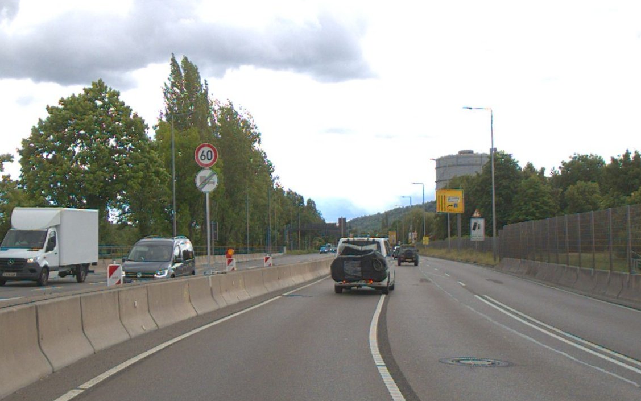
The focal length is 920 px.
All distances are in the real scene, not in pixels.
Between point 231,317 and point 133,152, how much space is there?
4582 centimetres

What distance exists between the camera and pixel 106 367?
37.3 feet

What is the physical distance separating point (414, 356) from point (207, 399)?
16.3 feet

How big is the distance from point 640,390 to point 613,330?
8358 millimetres

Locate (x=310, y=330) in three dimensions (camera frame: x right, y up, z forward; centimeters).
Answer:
(-19, -235, 1738)

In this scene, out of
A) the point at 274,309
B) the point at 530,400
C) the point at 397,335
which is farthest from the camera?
the point at 274,309

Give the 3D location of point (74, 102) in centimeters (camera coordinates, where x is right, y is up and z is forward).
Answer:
(-1679, 643, 6214)

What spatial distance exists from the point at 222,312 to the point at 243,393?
1160 centimetres

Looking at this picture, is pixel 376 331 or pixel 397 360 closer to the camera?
pixel 397 360

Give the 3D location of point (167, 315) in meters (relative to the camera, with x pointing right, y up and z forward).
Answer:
(-2.99, -2.16, 17.77)

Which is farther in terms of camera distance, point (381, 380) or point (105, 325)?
point (105, 325)

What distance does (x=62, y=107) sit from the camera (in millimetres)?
63634

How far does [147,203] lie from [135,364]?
218 ft

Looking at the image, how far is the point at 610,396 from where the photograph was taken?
10.4m

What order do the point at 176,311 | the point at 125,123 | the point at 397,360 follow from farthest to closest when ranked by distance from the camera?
the point at 125,123, the point at 176,311, the point at 397,360

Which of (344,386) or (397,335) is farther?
(397,335)

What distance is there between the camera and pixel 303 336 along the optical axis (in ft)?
53.5

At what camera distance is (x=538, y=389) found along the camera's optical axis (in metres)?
10.7

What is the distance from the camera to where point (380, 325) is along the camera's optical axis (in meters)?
18.8

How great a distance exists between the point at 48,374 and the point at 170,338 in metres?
4.93

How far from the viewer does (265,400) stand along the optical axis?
9249 mm

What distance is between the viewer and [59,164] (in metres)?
59.6

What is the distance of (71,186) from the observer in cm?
5919
